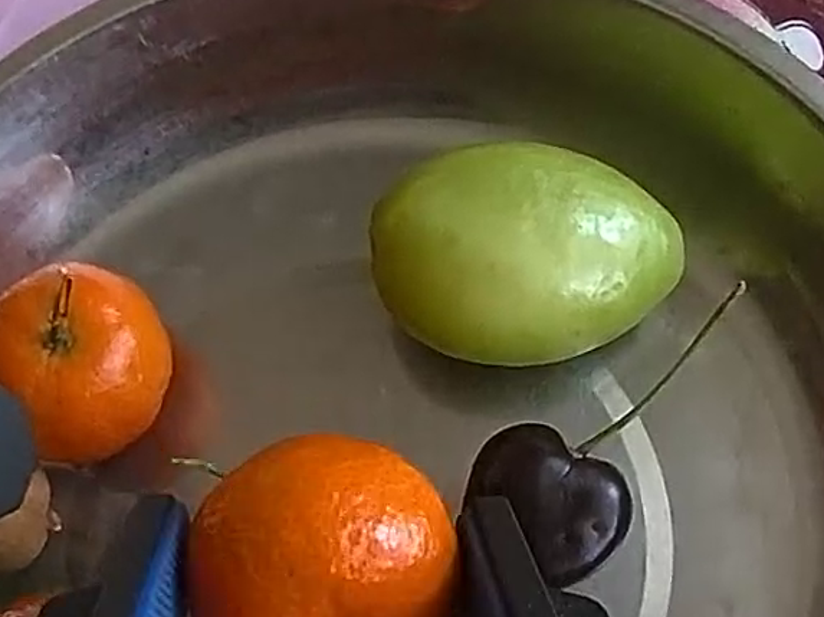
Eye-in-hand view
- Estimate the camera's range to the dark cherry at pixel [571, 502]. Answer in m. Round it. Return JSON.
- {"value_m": 0.13}
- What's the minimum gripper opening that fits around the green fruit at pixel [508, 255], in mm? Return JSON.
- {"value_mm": 37}
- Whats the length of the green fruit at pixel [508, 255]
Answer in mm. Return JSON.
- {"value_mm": 54}
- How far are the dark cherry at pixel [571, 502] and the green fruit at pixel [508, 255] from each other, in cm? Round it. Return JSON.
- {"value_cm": 4}
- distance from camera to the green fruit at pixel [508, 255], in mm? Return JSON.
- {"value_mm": 138}
